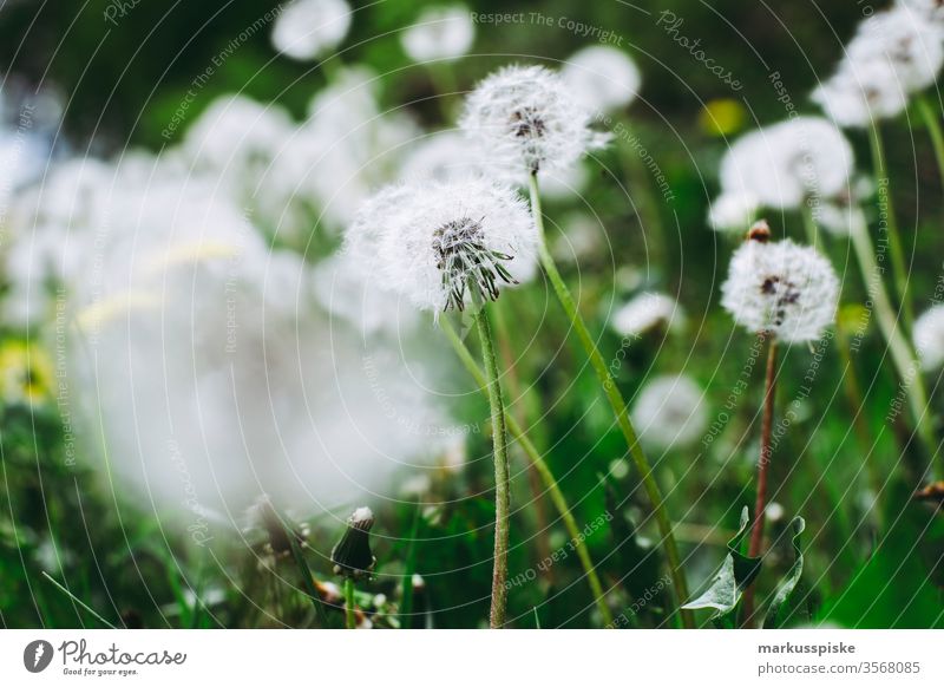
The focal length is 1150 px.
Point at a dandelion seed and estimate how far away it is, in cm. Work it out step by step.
Position in the image: (446, 241)
Opposite edges: (347, 239), (536, 243)
Size in the image = √((536 - 347)² + (243 - 239)²) = 189 px
Physical size ≈ 5.1 cm
Depth = focal length · physical size / size in the image = 1150 · 5.1 / 189 = 31.0 cm
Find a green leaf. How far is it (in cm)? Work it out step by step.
Position in the image: (729, 580)
Opposite edges: (713, 621), (746, 506)
Size in the image = √((746 - 713)² + (621 - 506)²) = 120 px
Physical size ≈ 3.2 cm
Depth = focal length · physical size / size in the image = 1150 · 3.2 / 120 = 30.7 cm
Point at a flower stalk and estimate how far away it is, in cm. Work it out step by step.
Position in the image: (614, 404)
Opposite edges: (529, 177), (692, 623)
Size in the image = √((692 - 529)² + (623 - 177)²) = 475 px
Physical size ≈ 13.0 cm
Depth = focal length · physical size / size in the image = 1150 · 13.0 / 475 = 31.5 cm
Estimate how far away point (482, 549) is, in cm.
37.4
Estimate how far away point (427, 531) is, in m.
0.37
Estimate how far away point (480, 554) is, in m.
0.37
